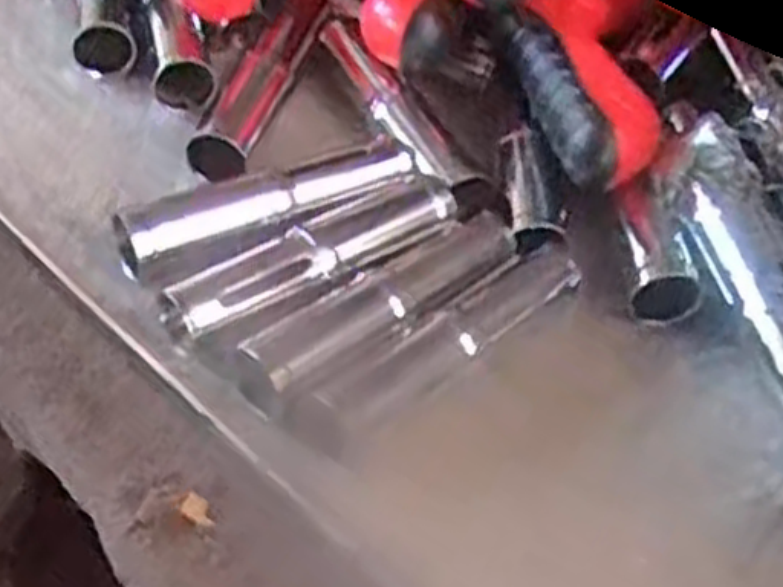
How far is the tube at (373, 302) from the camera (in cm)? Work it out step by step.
Opposite edges: (242, 392), (501, 219)
True size ≈ 11.7 cm
Apparent size = √((501 − 242)² + (392 − 219)²) = 311 px
Focal length ≈ 1110 px
Distance from the camera = focal length × true size / apparent size = 1110 × 11.7 / 311 = 41.8 cm
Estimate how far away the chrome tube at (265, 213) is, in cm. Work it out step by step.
Opposite edges: (119, 252), (413, 158)
True size ≈ 12.4 cm
Apparent size = √((413 − 119)² + (252 − 158)²) = 309 px
Distance from the camera = focal length × true size / apparent size = 1110 × 12.4 / 309 = 44.5 cm
